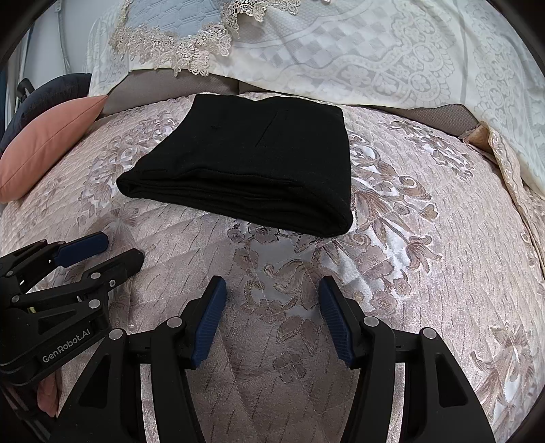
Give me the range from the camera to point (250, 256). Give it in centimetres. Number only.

13.4

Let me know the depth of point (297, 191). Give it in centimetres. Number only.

12.3

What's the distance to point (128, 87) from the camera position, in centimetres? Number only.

40.8

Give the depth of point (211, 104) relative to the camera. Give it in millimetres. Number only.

228

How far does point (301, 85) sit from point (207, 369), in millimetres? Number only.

418

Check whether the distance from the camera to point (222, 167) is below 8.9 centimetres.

no

